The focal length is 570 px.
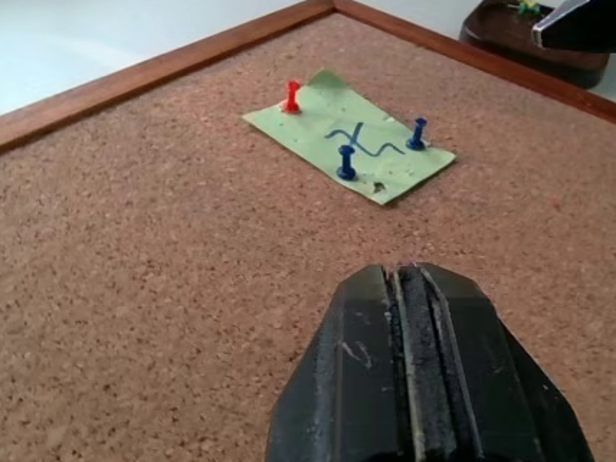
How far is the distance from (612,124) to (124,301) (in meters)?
0.239

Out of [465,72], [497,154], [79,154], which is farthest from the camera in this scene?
[465,72]

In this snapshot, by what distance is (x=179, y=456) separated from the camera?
0.440 feet

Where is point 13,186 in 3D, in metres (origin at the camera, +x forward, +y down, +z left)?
(0.202, -0.015, 0.102)

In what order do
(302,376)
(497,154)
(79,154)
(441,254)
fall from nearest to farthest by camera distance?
(302,376) < (441,254) < (79,154) < (497,154)

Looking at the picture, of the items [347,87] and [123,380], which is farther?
[347,87]

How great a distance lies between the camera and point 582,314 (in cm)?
17.5

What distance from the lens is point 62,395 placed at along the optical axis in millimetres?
144

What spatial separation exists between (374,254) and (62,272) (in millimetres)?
98

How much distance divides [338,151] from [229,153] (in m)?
0.044

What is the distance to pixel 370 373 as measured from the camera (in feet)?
0.217

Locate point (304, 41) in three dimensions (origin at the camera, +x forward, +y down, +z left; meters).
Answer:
(0.311, -0.104, 0.002)

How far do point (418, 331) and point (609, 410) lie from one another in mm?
110

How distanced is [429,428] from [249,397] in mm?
95

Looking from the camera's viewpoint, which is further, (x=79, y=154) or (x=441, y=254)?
(x=79, y=154)

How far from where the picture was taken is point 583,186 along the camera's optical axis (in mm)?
228

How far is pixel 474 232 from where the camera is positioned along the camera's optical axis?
20.2 cm

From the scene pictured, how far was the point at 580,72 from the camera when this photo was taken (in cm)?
29.5

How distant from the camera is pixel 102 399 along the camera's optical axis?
0.144 meters

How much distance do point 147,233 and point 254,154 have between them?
2.29 inches

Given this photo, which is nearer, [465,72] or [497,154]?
[497,154]

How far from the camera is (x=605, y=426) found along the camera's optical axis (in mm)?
146

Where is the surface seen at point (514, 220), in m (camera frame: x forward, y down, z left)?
(0.208, -0.004, -0.078)
